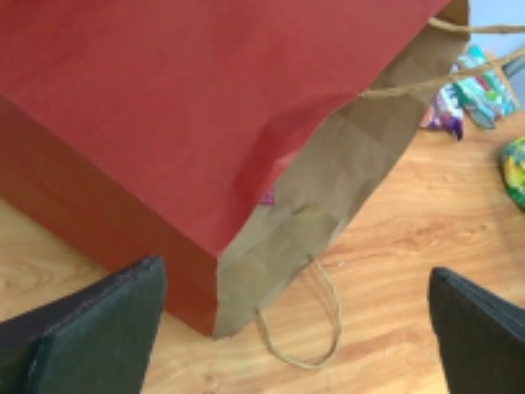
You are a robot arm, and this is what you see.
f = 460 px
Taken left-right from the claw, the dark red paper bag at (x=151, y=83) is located 0.08 metres left.
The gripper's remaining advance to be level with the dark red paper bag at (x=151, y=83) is 0.12 metres.
